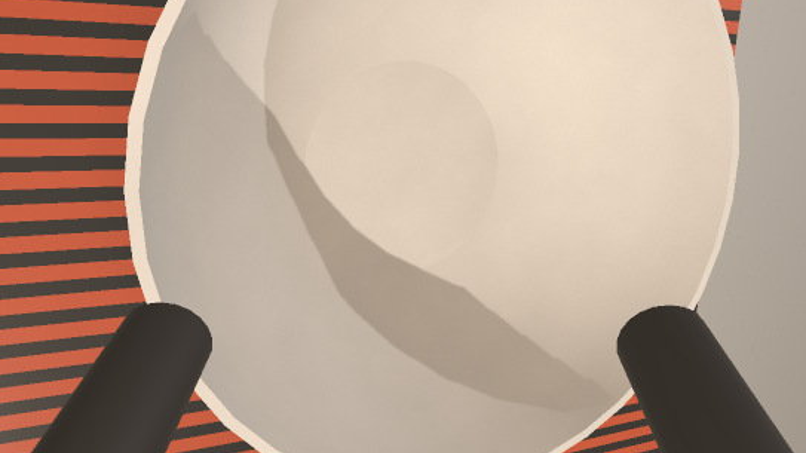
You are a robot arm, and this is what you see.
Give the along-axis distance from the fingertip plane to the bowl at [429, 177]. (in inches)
Approx. 5.4 in
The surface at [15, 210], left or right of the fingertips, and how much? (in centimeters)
11.7 cm left
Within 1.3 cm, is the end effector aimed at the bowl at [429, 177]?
No
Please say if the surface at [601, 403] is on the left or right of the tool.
Right
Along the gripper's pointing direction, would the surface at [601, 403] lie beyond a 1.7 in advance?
Yes
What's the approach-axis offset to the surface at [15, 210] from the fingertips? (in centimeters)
Approx. 9.0 cm
